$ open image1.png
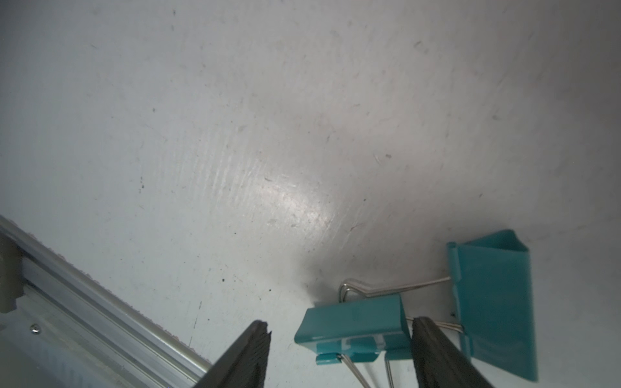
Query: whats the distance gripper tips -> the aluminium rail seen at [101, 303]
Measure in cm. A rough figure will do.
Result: The aluminium rail seen at [101, 303] is 18 centimetres away.
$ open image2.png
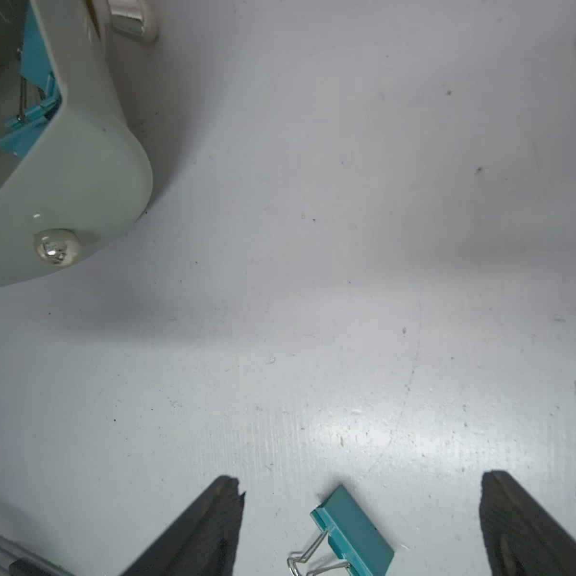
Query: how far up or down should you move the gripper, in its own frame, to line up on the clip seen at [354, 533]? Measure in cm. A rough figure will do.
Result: Target offset 11 centimetres down.
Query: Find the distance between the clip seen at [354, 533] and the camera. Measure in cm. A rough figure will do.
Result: Depth: 19 centimetres.
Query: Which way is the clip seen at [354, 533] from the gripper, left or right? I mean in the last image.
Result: Confirmed: right.
